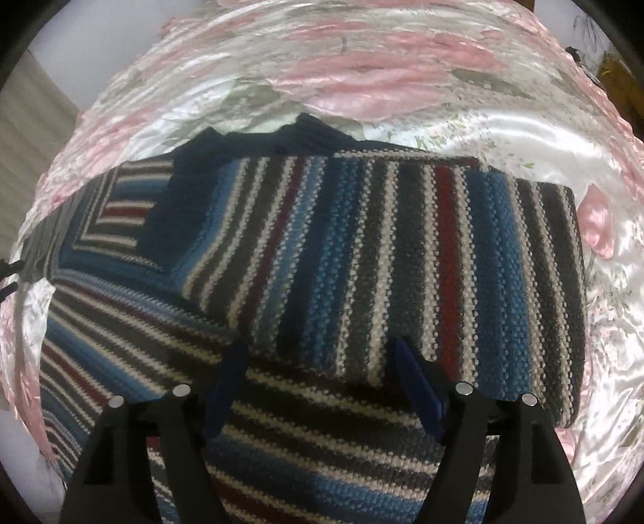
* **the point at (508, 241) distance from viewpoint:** 5 in
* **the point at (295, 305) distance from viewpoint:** 6 in
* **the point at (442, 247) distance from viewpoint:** 5 in
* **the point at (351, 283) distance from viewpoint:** 6 in
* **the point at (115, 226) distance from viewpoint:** 8 in
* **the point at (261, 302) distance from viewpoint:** 6 in
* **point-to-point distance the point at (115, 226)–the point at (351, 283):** 11 in
